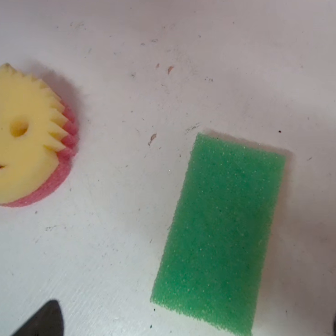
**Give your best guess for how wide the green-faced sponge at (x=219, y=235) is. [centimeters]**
Roughly 6.7 cm.

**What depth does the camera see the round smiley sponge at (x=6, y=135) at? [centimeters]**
23.5 cm from the camera.

